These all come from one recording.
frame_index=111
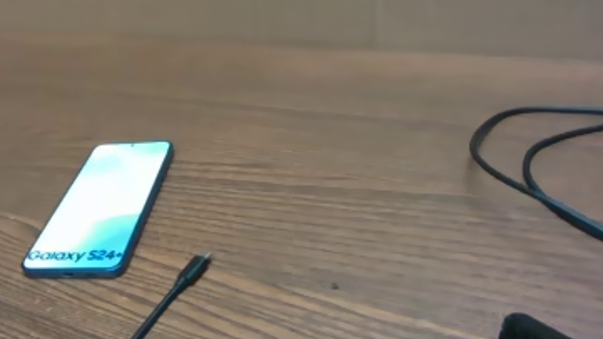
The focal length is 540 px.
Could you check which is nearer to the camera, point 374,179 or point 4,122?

Point 374,179.

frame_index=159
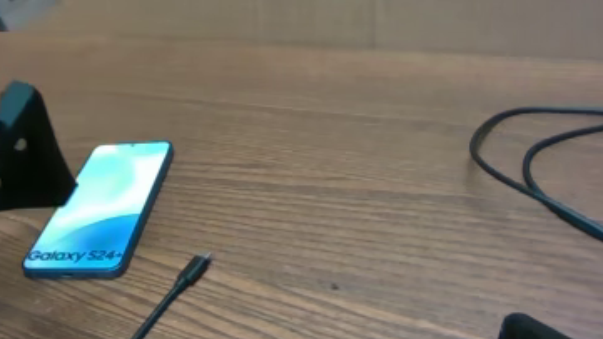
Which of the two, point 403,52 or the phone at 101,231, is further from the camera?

Point 403,52.

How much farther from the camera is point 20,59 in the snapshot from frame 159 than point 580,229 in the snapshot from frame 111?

0.337m.

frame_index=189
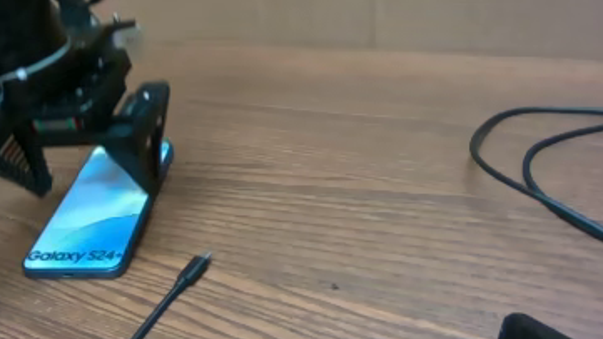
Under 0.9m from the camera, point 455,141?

Yes.

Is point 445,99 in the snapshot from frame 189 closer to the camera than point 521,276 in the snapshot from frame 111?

No.

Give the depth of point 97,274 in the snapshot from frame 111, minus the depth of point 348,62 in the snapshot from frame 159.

-0.256m.

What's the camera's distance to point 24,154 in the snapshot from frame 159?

About 0.245m.

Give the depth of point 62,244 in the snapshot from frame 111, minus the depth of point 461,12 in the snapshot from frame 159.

-0.212m.

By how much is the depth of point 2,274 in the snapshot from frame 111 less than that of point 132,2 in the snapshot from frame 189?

0.358m.

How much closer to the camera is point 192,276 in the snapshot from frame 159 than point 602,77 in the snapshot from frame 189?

0.188m.

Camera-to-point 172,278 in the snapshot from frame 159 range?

About 0.349m.

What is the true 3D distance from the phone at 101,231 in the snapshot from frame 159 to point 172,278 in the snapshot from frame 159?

About 0.071m.

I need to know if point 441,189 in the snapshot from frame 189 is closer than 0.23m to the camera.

No.

